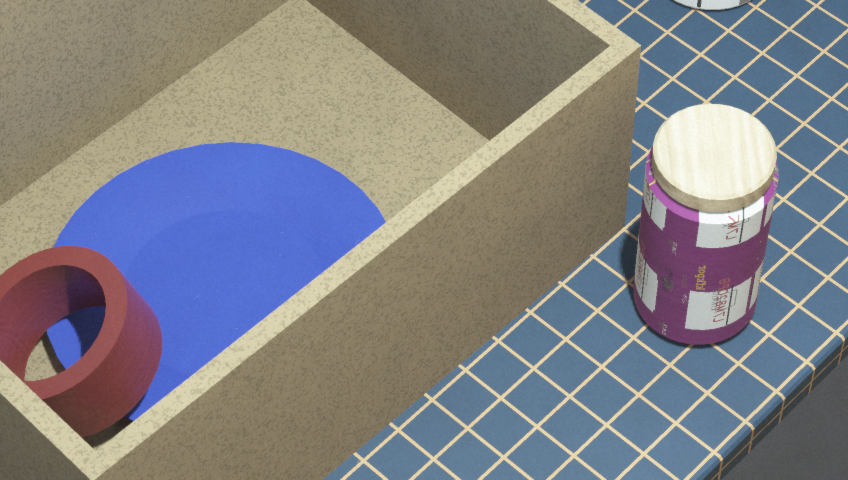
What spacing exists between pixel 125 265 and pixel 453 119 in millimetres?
234

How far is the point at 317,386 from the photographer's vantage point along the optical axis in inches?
48.31

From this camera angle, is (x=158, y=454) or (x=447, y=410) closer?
(x=158, y=454)

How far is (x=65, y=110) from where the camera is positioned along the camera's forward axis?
1.41 meters

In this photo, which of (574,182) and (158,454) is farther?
(574,182)

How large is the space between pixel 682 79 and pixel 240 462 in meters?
0.44

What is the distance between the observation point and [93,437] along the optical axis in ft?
4.33

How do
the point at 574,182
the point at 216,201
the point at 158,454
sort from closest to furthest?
the point at 158,454 < the point at 574,182 < the point at 216,201

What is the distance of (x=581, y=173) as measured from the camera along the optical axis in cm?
131.4

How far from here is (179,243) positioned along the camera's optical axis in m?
1.40

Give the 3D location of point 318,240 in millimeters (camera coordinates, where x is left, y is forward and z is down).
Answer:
(65, 1394, 0)

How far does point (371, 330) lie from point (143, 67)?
305 millimetres

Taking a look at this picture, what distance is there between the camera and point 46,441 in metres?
1.13

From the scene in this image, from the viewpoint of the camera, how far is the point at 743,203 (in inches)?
49.04

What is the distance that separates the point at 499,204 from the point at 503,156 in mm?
41

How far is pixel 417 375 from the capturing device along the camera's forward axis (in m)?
1.31

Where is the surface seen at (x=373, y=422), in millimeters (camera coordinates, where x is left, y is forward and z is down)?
(29, 1307, 106)
